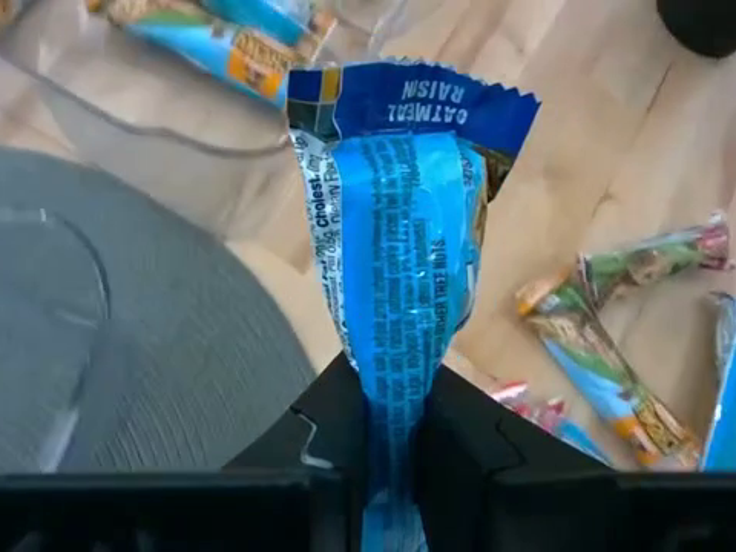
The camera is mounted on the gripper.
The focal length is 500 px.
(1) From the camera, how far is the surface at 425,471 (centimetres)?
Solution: The depth is 8.0 cm.
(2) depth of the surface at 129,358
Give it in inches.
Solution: I'd estimate 8.9 in.
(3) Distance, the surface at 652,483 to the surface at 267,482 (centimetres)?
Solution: Estimated: 2.7 cm.
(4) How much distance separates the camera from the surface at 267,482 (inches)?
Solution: Depth: 1.3 in.
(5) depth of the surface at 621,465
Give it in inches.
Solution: It's roughly 11.2 in from the lens.
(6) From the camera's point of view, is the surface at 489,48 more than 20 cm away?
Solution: Yes
